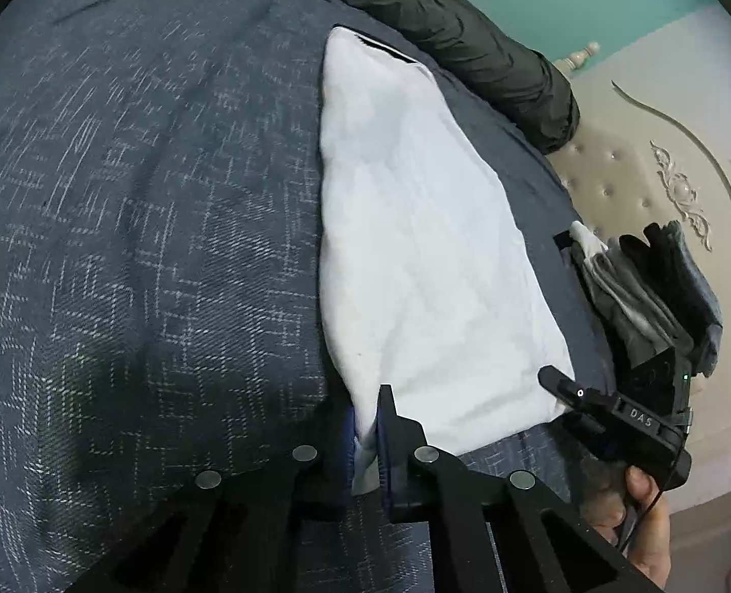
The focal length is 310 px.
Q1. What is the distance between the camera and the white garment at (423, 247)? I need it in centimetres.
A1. Depth: 19.8 centimetres.

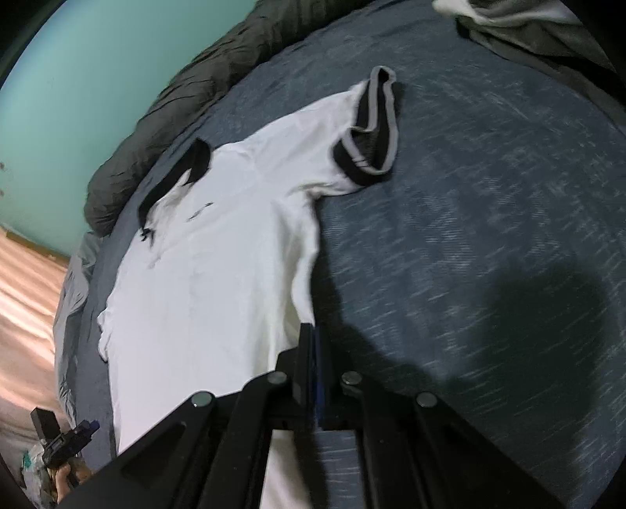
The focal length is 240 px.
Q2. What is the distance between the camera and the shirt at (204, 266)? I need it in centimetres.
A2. Depth: 23.5 centimetres.

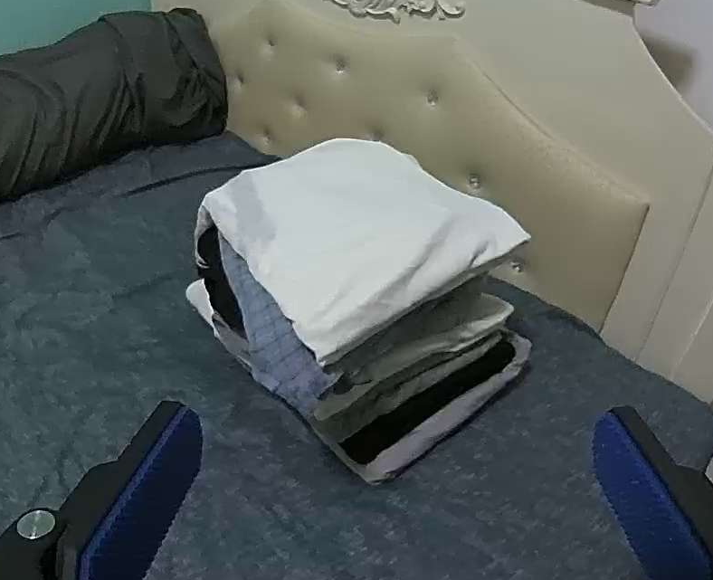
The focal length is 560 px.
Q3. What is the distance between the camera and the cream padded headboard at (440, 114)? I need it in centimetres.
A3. Depth: 84.3 centimetres.

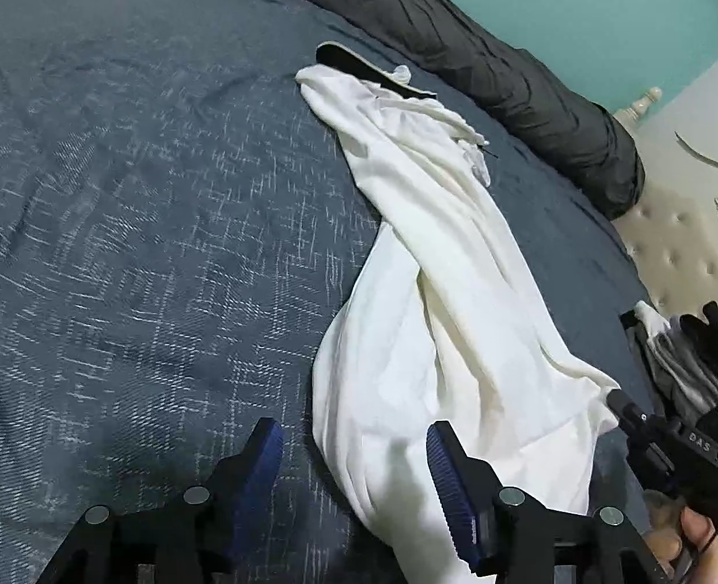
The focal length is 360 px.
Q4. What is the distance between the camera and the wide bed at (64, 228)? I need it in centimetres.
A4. Depth: 12.5 centimetres.

